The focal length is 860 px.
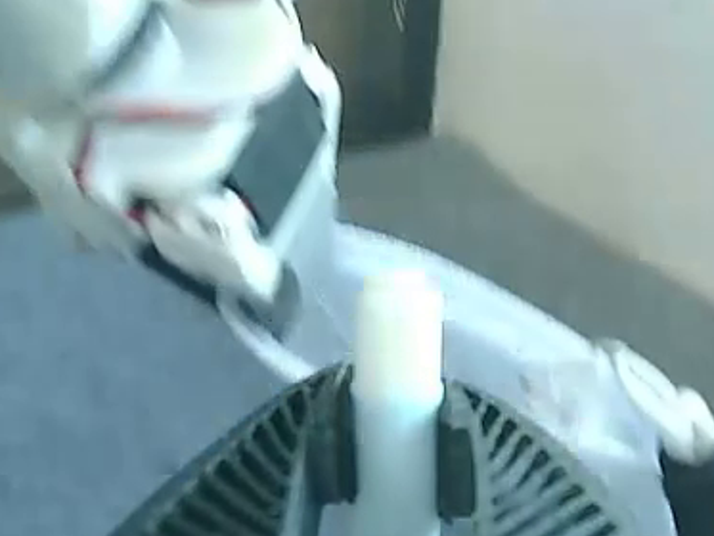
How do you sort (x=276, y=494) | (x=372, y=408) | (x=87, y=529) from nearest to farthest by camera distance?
(x=276, y=494)
(x=372, y=408)
(x=87, y=529)

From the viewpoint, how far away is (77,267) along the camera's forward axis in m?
0.572

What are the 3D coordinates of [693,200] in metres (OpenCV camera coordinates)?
(0.229, -0.046, 0.567)

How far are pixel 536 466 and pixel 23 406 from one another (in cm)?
39.3

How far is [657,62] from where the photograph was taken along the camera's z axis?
0.563 m

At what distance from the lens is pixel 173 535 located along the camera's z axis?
0.313 feet

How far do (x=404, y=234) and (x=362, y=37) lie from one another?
0.659ft

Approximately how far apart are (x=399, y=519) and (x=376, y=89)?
0.664 meters

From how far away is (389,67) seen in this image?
2.483 ft

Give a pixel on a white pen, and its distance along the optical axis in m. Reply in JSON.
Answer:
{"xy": [399, 316], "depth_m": 0.122}

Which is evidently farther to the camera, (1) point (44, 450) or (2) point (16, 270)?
(2) point (16, 270)

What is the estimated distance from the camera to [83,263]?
575 mm

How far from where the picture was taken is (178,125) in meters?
0.210

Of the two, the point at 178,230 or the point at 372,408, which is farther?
the point at 178,230

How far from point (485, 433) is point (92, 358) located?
1.331ft

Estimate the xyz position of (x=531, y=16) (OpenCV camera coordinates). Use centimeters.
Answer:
(13.5, -19.6, 65.4)

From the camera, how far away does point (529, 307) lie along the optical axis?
1.827 feet

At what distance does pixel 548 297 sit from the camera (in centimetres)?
56.8
